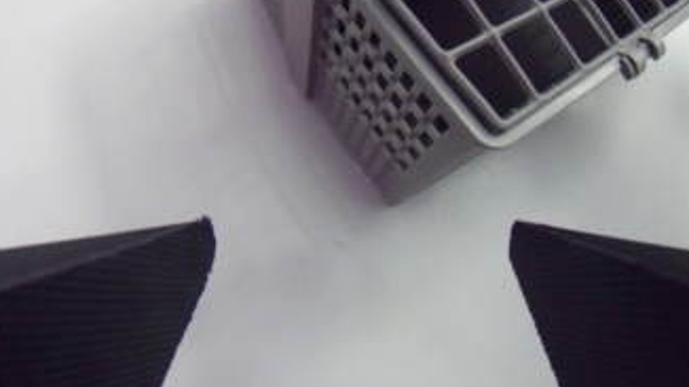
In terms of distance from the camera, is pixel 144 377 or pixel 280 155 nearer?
pixel 144 377

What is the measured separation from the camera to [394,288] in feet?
0.69

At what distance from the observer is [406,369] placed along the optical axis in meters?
0.20

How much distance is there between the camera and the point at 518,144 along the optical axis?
0.23 m

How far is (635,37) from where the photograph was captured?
10.9cm

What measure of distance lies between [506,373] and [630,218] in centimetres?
10.7

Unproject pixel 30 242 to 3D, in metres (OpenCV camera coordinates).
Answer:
(-0.150, 0.029, 0.195)

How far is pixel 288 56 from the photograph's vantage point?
20.4 cm

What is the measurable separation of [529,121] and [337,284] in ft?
0.42

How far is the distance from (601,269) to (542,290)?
0.078ft

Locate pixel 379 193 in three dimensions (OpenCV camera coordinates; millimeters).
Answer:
(16, 0, 215)

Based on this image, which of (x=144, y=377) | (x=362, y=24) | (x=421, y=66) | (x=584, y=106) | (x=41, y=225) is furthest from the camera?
(x=584, y=106)

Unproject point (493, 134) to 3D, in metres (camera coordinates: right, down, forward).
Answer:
(0.032, -0.012, 0.099)

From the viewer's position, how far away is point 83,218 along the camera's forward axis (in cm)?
20.0

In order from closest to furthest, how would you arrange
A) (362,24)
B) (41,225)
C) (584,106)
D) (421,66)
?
(421,66)
(362,24)
(41,225)
(584,106)

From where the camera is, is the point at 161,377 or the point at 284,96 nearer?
the point at 161,377

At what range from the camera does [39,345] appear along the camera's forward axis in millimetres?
52

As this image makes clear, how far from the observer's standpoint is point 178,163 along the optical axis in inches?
8.24

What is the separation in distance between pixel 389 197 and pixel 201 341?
0.10m

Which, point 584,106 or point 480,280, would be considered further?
point 584,106

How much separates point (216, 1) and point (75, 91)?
8.7cm

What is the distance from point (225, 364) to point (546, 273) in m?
0.15

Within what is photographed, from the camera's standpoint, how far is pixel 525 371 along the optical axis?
209mm
